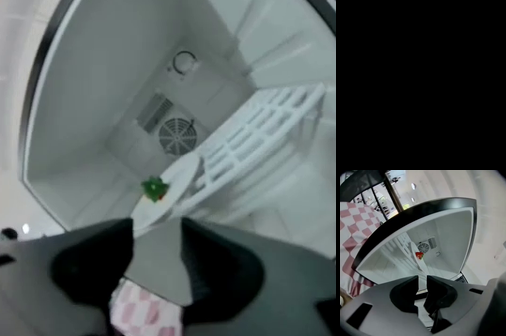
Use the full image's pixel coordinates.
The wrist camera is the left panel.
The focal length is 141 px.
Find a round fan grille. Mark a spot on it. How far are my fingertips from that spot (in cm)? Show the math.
Where the fingertips would meet: pixel (146, 218), depth ≈ 10.7 cm
Round fan grille: pixel (177, 137), depth ≈ 28.9 cm
Forward = object depth - fingertip depth = 28.9 - 10.7 = 18.2 cm
Right of the fingertips ≈ 5.2 cm
Down from the fingertips ≈ -8.3 cm
Total distance = sqrt(forward^2 + right^2 + down^2) = sqrt(18.2^2 + 5.2^2 + (-8.3)^2) = 20.7 cm
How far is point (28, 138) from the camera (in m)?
0.145
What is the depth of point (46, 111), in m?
0.137
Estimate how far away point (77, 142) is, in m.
0.253
